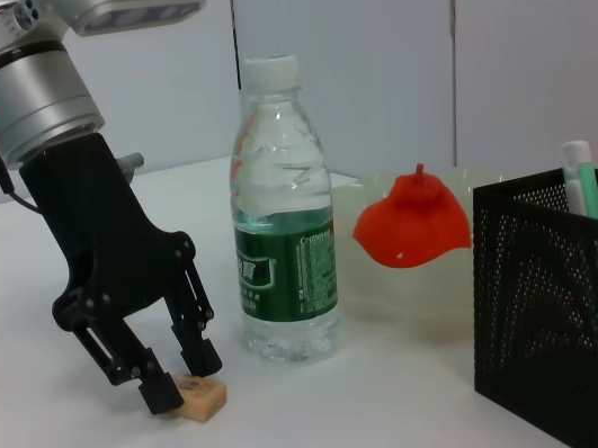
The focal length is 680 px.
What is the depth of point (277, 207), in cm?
38.2
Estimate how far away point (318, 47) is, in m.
0.847
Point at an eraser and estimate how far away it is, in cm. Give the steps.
Pixel: (199, 400)
Endpoints: (200, 421), (201, 377)
Apparent size = √((201 − 200)² + (421 − 377)²) = 44 px
Physical size ≈ 2.4 cm
Depth = focal length × physical size ÷ apparent size = 680 × 2.4 ÷ 44 = 37.1 cm
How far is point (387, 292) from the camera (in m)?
0.437
